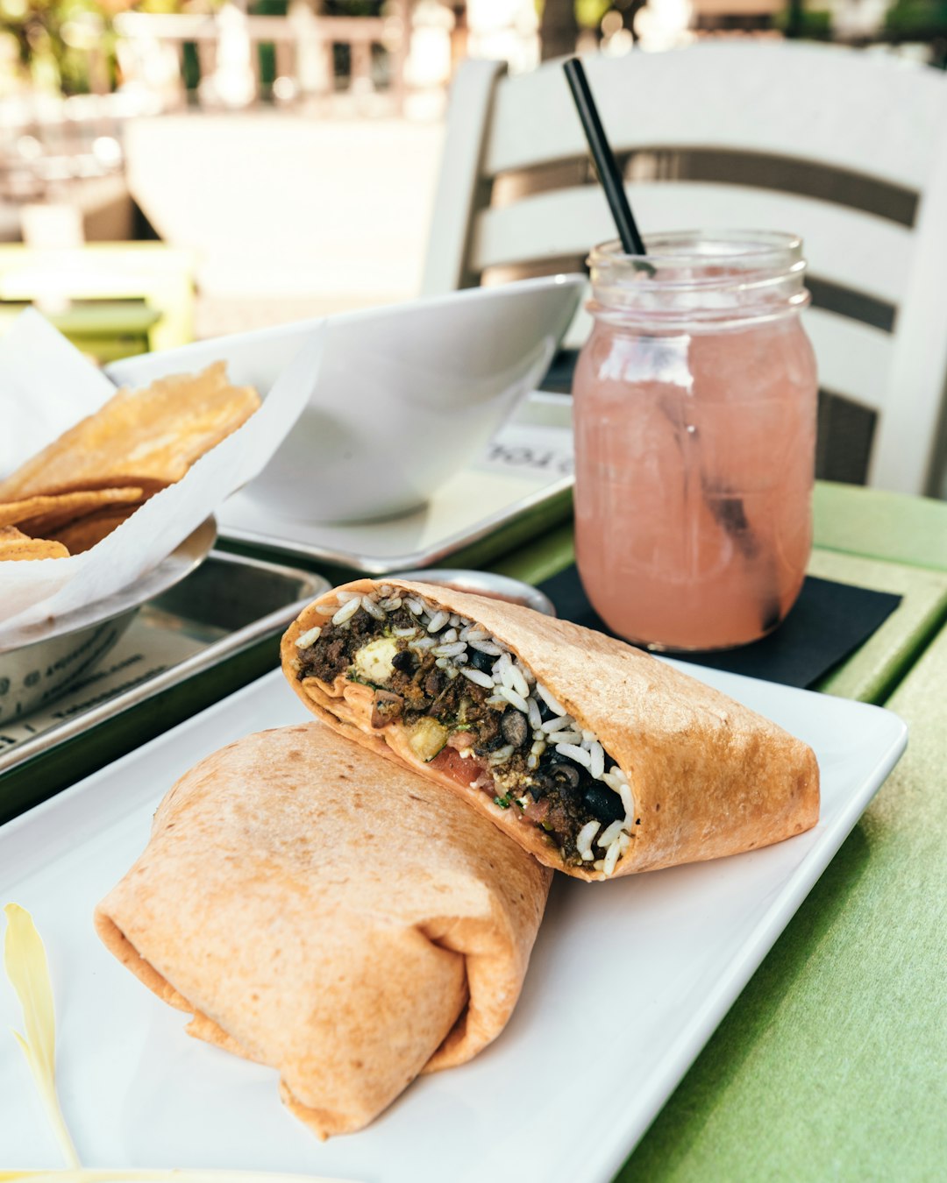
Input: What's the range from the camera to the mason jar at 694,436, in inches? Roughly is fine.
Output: It's about 20 inches away.
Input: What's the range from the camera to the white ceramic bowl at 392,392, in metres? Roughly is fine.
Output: Looks like 0.59 metres.
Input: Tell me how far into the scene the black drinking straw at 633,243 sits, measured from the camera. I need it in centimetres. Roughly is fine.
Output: The camera is 53 centimetres from the black drinking straw at 633,243.
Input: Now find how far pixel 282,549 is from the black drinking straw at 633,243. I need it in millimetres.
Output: My estimate is 171 millimetres.
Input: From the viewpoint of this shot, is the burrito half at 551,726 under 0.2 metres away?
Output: No.
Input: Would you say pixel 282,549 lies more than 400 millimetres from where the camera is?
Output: Yes.
